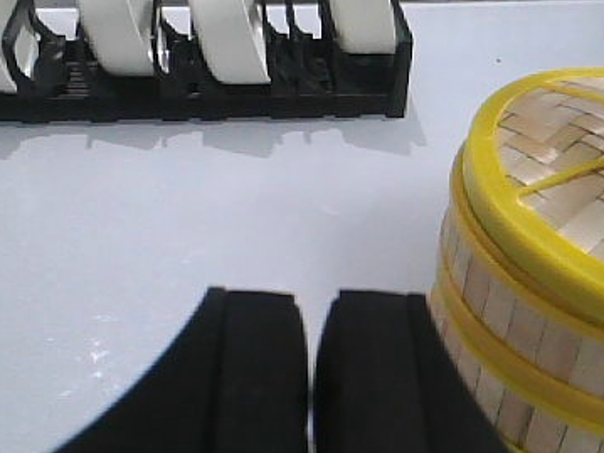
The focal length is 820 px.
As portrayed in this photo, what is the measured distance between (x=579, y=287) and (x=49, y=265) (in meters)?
0.365

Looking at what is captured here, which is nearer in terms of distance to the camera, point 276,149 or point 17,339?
point 17,339

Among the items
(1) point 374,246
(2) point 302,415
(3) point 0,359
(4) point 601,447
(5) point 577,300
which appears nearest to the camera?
(2) point 302,415

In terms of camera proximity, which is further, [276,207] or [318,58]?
[318,58]

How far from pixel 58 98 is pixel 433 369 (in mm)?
656

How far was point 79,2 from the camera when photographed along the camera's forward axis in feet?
2.210

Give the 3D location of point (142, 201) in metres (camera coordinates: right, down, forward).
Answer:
(-0.123, -0.020, 0.638)

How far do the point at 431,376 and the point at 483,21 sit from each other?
0.840 m

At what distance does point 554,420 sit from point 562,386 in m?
0.024

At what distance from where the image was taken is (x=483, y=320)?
17.48 inches

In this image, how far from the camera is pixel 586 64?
2.680 feet

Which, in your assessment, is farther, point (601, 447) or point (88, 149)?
point (88, 149)

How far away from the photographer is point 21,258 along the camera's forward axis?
0.588 meters

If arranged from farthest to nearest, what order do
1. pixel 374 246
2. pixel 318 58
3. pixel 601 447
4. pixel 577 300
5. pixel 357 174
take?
pixel 318 58 > pixel 357 174 > pixel 374 246 > pixel 601 447 > pixel 577 300

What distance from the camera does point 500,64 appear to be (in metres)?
0.812

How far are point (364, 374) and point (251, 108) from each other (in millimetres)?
637

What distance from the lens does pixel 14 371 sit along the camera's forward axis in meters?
0.514

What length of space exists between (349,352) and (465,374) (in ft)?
1.284

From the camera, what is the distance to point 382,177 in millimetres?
670

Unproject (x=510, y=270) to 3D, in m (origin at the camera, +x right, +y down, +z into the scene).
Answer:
(0.103, 0.021, 0.409)

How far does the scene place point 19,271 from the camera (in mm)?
578

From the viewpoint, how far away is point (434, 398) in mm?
92

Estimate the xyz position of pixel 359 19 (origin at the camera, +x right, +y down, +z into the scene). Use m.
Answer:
(0.048, -0.172, 0.676)
